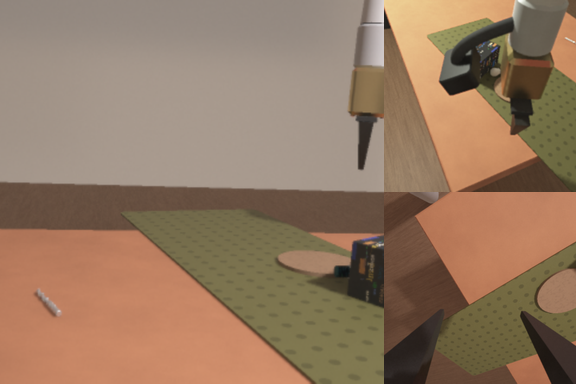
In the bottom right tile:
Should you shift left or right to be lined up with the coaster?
right

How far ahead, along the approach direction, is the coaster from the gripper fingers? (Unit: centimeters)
8.8 centimetres

